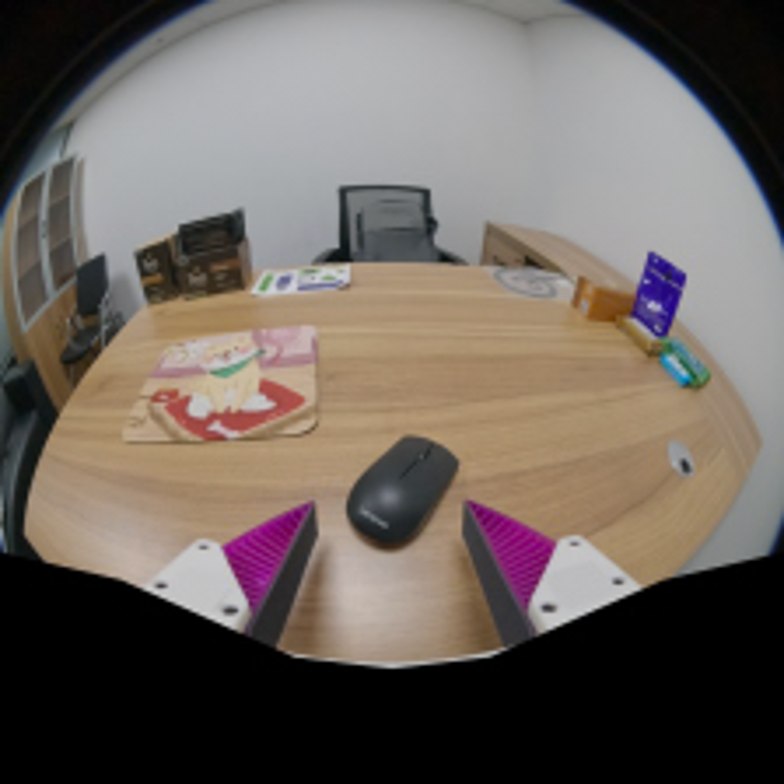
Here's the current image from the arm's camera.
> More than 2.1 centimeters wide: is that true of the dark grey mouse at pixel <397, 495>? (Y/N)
Y
